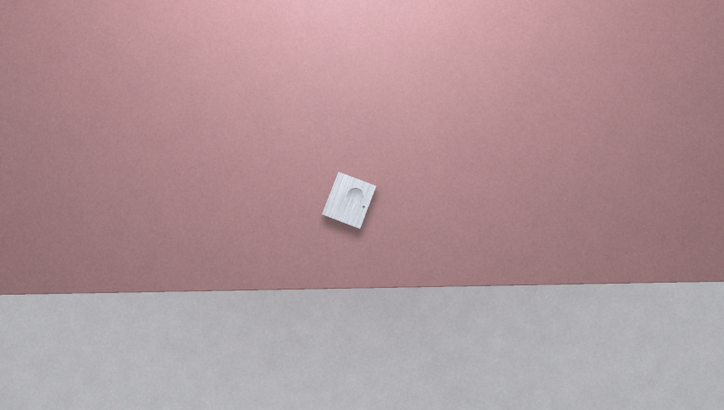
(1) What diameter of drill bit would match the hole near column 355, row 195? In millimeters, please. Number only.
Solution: 32
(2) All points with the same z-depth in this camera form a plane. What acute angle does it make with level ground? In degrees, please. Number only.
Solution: 6
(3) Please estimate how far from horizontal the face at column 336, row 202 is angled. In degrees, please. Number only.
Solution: 0
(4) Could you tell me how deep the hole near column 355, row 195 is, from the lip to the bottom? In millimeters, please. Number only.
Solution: 7
